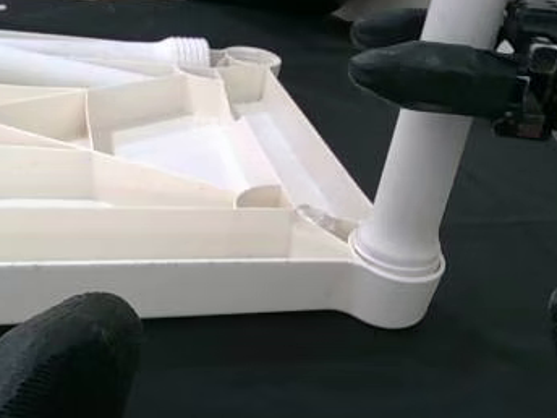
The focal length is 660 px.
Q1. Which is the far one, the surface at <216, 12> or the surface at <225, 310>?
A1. The surface at <216, 12>

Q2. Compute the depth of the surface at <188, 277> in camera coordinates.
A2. About 31.2 cm

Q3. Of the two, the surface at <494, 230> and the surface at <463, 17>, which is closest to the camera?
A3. The surface at <463, 17>

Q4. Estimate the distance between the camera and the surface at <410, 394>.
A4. About 30.5 cm

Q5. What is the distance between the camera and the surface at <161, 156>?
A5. About 45.9 cm

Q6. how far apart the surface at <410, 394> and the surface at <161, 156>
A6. About 24.4 cm

